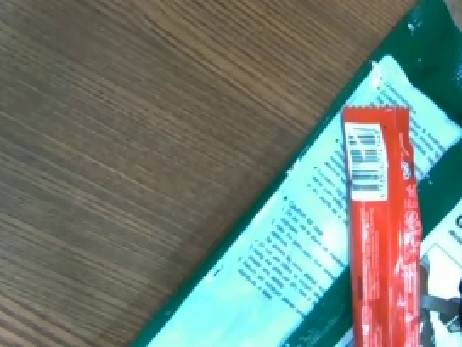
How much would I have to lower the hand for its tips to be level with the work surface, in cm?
14
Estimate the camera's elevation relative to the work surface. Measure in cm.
23
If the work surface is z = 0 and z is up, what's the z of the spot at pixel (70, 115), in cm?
0
